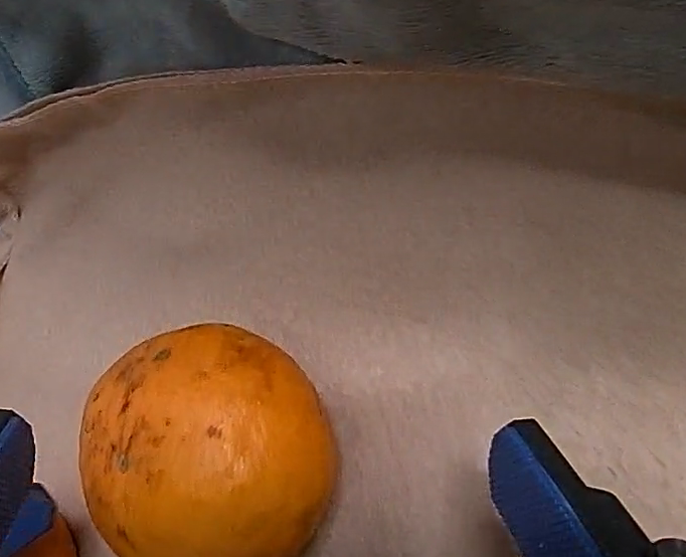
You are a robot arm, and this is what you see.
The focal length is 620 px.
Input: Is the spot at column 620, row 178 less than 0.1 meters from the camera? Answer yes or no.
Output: No
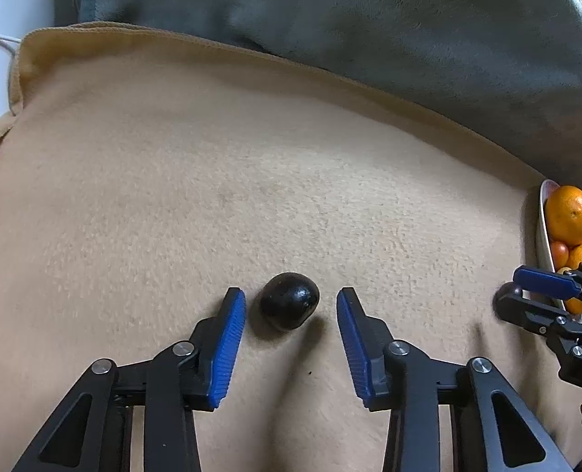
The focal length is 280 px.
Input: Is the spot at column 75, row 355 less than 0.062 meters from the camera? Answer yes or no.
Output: No
